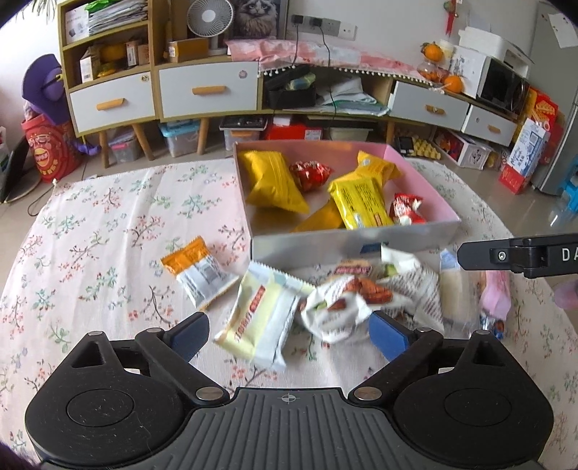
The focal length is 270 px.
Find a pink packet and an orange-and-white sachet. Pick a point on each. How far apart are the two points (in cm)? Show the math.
Pink packet: pixel (497, 295), depth ≈ 22.8 cm
Orange-and-white sachet: pixel (198, 267), depth ≈ 24.8 cm
Difference across the image ≈ 31.5 cm
Depth difference = 24.8 − 22.8 = 2.0 cm
Distance = √(difference across the image² + depth difference²) = √(31.5² + 2.0²) = 31.6 cm
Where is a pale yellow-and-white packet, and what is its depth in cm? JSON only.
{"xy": [260, 318], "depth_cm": 21.4}
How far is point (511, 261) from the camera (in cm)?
11.9
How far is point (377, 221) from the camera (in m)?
0.288
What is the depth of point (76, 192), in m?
0.335
